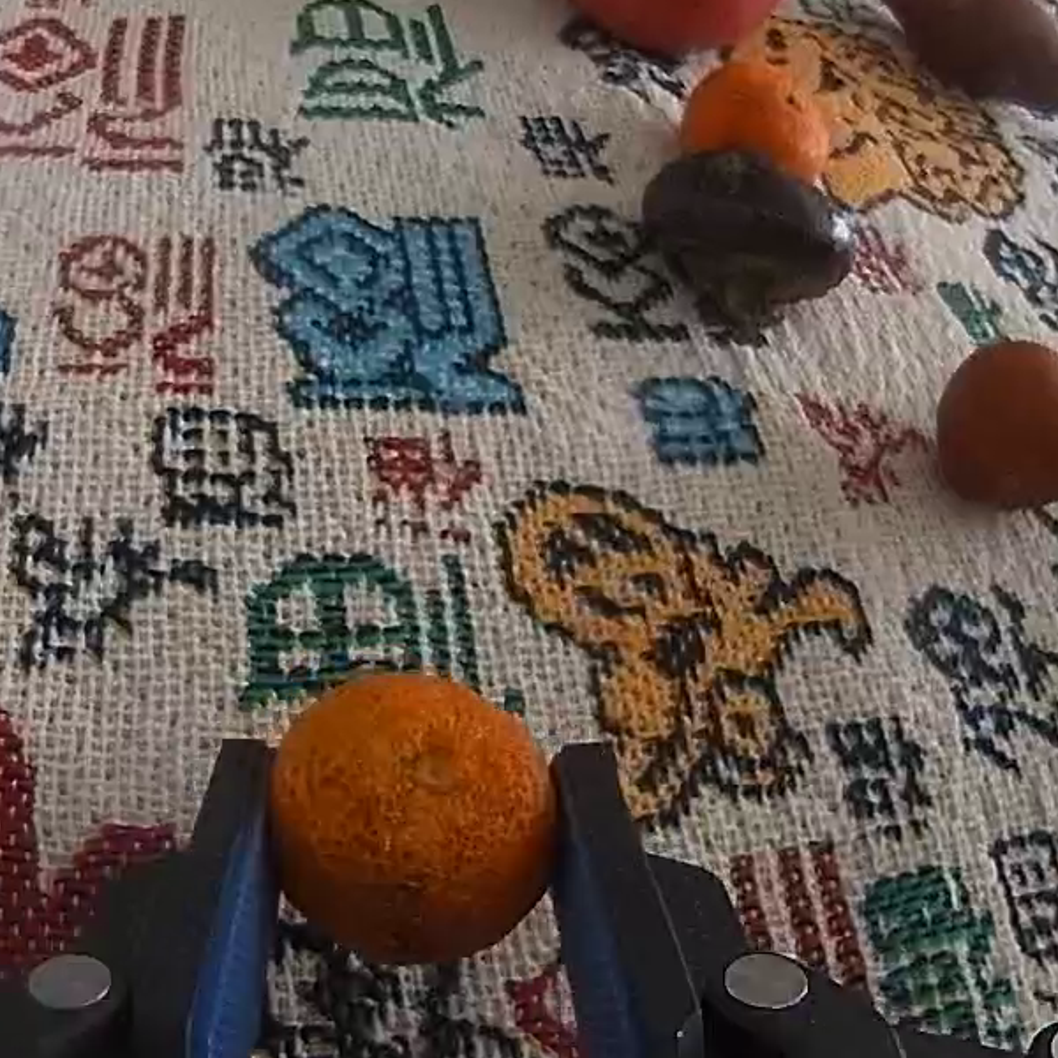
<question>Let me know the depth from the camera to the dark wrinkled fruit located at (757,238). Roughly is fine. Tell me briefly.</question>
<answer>The dark wrinkled fruit located at (757,238) sits about 7in away.</answer>
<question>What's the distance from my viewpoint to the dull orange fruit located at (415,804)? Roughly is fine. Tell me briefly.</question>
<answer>It's 4in away.</answer>
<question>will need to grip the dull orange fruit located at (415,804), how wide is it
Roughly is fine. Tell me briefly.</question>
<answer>Maybe 1in.</answer>
